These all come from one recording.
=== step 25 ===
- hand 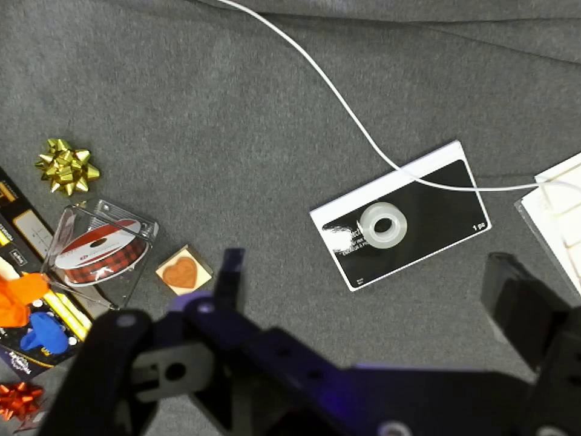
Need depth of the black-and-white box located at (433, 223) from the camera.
I'd say 55.0cm.
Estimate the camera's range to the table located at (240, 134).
Maybe 52.4cm.
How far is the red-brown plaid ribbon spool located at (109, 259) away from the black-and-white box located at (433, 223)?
It comes to 37.9cm.
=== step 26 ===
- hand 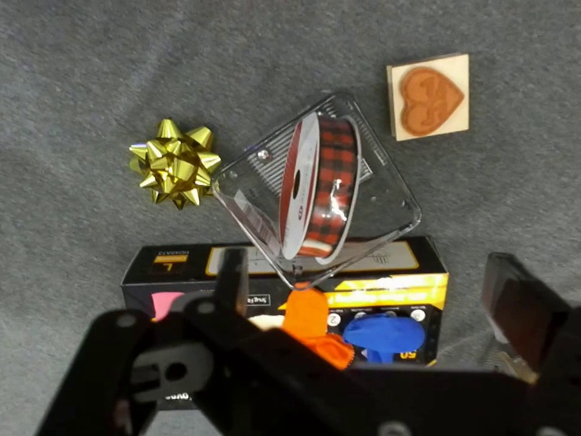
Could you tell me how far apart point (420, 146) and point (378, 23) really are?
Close to 9.6cm.
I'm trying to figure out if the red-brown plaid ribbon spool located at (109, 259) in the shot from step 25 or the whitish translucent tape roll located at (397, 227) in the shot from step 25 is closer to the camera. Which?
Closer: the red-brown plaid ribbon spool
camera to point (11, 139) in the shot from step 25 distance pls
Around 52.1cm.
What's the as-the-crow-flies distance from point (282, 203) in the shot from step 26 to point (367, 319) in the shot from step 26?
The distance is about 10.6cm.
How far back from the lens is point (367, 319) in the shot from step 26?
I'd say 32.9cm.
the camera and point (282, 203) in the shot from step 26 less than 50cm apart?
yes
